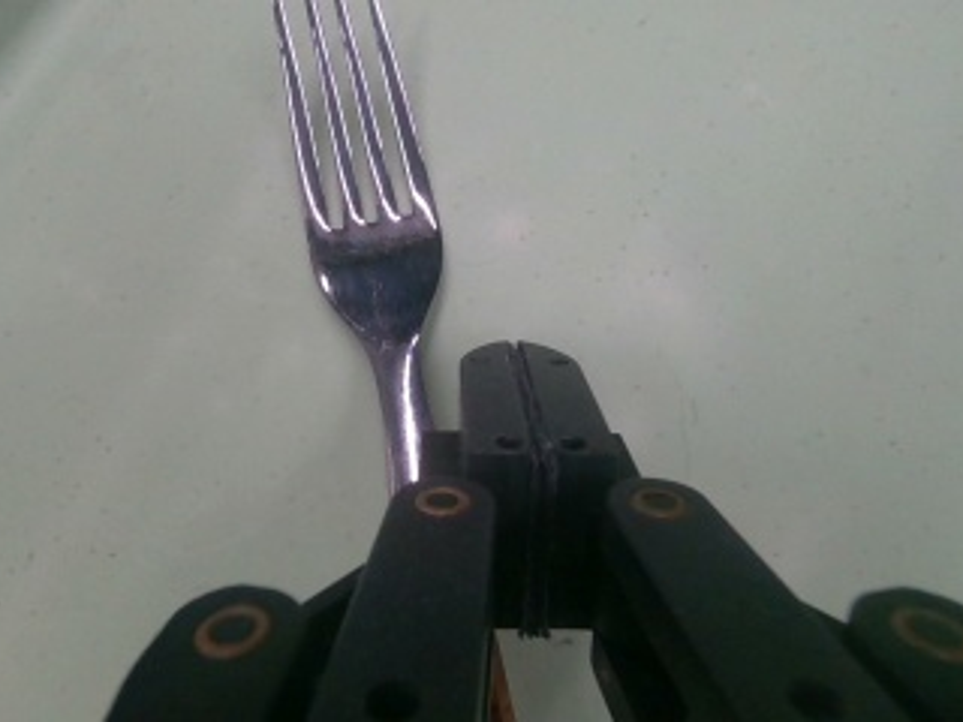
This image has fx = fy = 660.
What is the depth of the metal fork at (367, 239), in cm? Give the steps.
Real size ≈ 2.3 cm
Edge pixels: (312, 251), (436, 226)
Apparent size = √((436 − 312)² + (251 − 226)²) = 126 px
Depth = focal length × real size ÷ apparent size = 660 × 2.3 ÷ 126 = 12.0 cm
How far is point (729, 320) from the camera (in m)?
0.118
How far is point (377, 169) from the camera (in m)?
0.126
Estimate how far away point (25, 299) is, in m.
0.121
